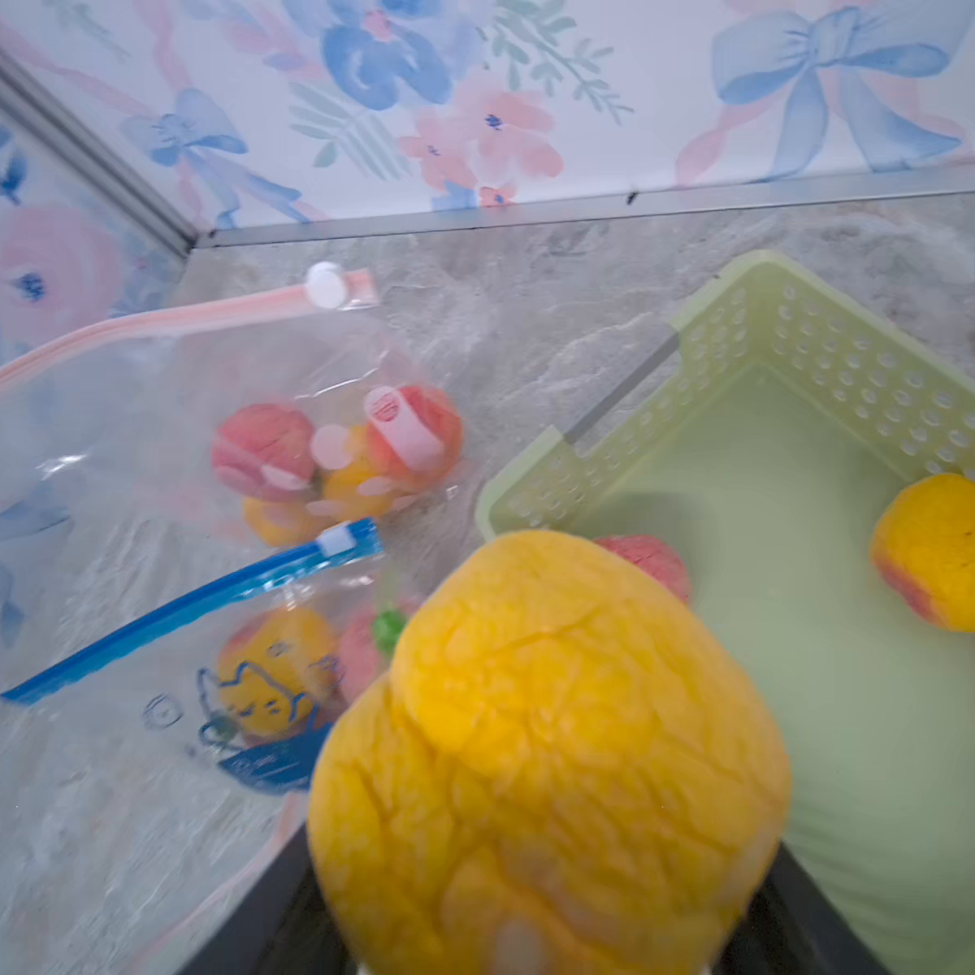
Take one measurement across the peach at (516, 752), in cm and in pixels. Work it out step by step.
Physical span ≈ 5.9 cm
Edges: (322, 752), (786, 752)
Apparent span = 786 - 322 = 464 px
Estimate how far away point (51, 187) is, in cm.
56.3
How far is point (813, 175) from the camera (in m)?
0.406
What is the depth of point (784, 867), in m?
0.069
